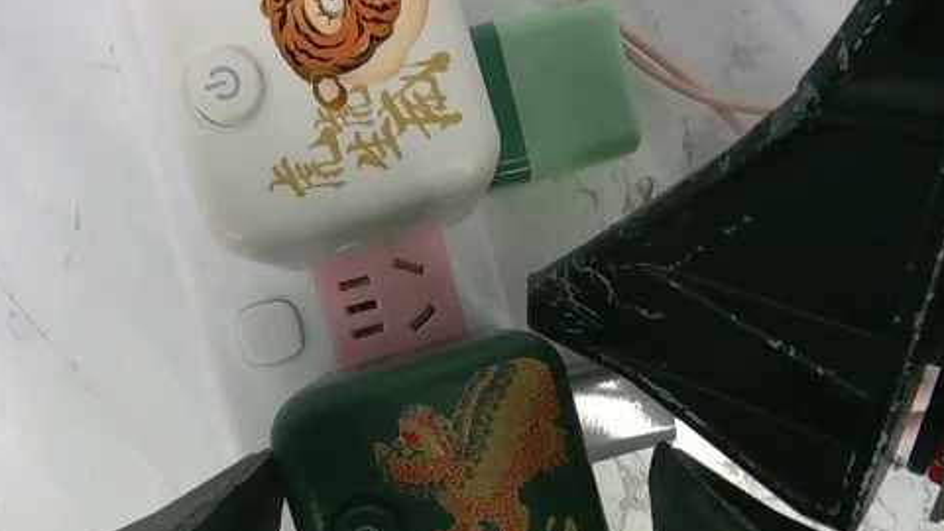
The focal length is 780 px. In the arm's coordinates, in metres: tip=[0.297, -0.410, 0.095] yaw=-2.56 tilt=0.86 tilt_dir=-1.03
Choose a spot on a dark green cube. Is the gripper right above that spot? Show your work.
Dark green cube: at (443, 490)
Spot straight below the gripper: (464, 471)
Error right in the image: about -0.004 m
Error up in the image: about -0.002 m
Image right, in the arm's axes = (cos(yaw), sin(yaw)) = (cos(-2.56), sin(-2.56)) = (-0.836, -0.549)
Image up, in the arm's axes = (-sin(yaw), cos(yaw)) = (0.549, -0.836)
Move = error right * image right + error up * image up = -0.004 * (-0.836, -0.549) + (-0.002) * (0.549, -0.836) = (0.002, 0.004) m
Goal = tip + move = (0.297, -0.410) + (0.002, 0.004) = (0.299, -0.406) m
Length of the move = sqrt(0.002^2 + 0.004^2) = 0.004 m
Lined up (within 0.02 m)? 0.004 < 0.02, so yes
